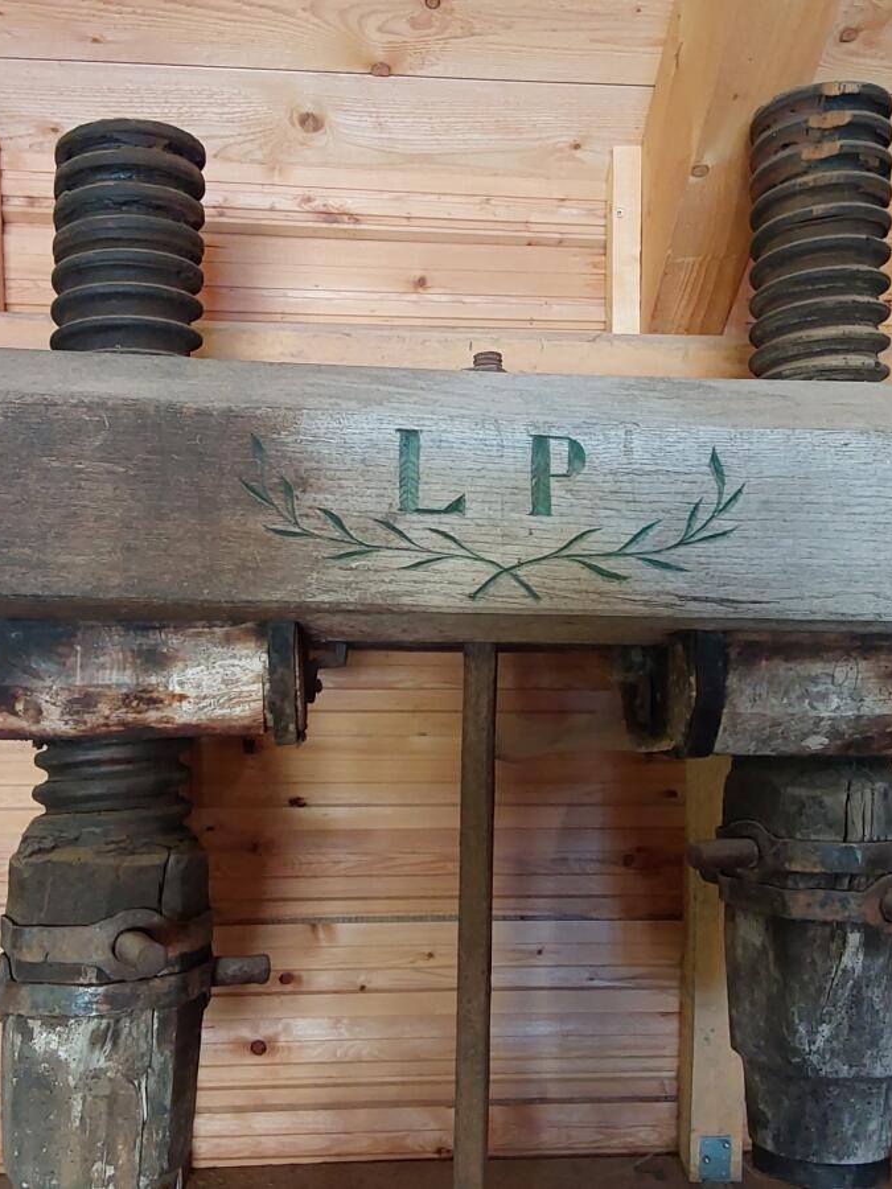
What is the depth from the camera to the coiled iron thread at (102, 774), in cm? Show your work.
Opposite edges: (35, 763), (192, 768)
True size across the line of sight: about 14.9 cm
Size in the image = sqrt((192 - 35)^2 + (768 - 763)^2) = 157 px
Focal length: about 1280 px
Depth = focal length * true size / size in the image = 1280 * 14.9 / 157 = 121.5 cm
